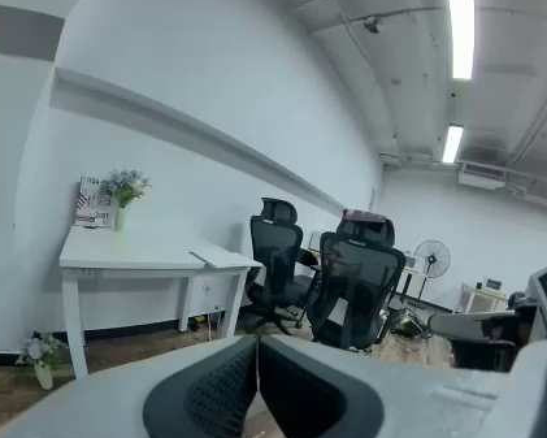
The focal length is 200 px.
Which is nearer to us in this shot, the point at (378, 176) or the point at (140, 104)? The point at (140, 104), it seems.
I need to know which is nearer the camera, the point at (342, 135) or the point at (360, 157). Going with the point at (342, 135).
Depth of the point at (112, 182) from the viewer (cm)? Depth: 79.5cm.
Is the point at (111, 111) less than 40cm out from the lens? Yes or no? No.
How far is the point at (360, 157) from the point at (111, 111) (cm)? The distance is about 341.2cm.
how far is the point at (125, 111) from the point at (140, 104) in real life
Use cm. I get 9.5cm.
What's the as-the-crow-flies distance from the point at (112, 182) to the point at (342, 135) (cm)? roughly 267.2cm
